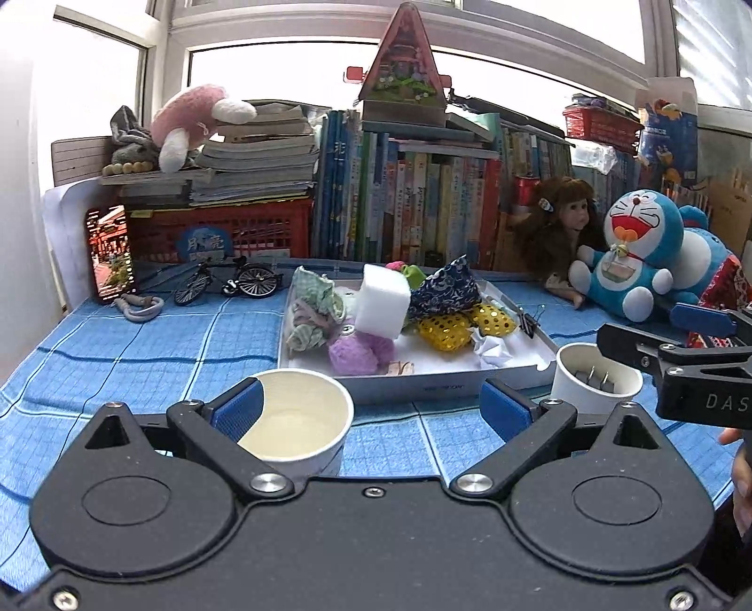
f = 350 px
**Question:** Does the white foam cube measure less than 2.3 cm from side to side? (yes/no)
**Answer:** No.

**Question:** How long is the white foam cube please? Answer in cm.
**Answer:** 7 cm.

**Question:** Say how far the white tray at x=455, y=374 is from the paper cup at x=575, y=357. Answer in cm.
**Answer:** 11 cm.

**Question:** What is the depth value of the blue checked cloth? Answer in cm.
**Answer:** 37 cm.

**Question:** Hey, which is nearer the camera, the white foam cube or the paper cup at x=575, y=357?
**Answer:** The paper cup.

